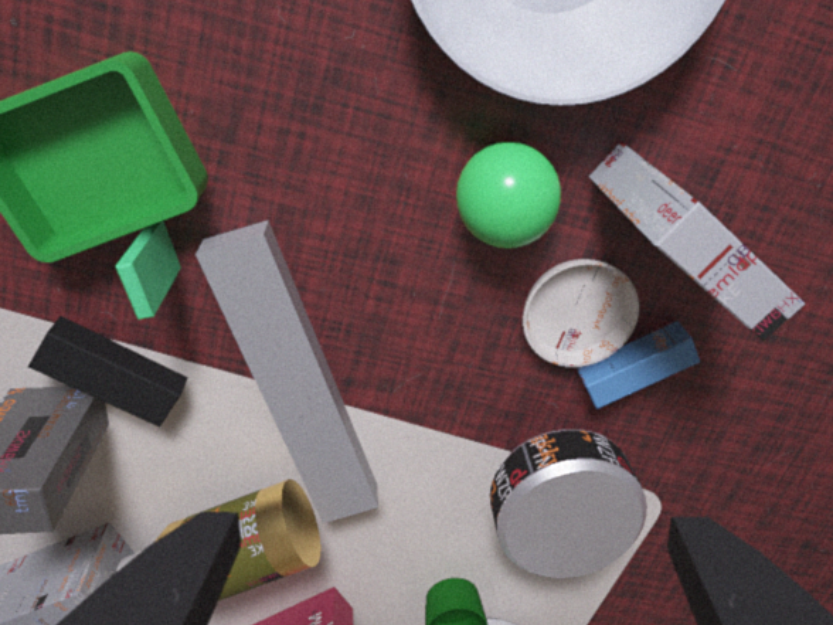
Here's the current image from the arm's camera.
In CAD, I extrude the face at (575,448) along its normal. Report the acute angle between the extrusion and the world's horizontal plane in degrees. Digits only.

0

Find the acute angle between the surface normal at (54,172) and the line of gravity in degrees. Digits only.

0

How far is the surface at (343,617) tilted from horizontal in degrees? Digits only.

90

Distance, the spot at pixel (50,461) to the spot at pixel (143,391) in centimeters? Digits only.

5.2

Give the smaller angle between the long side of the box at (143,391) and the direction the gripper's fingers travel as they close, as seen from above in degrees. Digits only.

36

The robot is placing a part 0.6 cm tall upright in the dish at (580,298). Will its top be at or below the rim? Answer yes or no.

Yes

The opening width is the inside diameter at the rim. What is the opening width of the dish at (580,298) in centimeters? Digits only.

5.7

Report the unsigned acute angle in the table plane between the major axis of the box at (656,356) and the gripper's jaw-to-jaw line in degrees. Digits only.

26

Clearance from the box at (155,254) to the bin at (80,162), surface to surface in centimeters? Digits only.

0.4

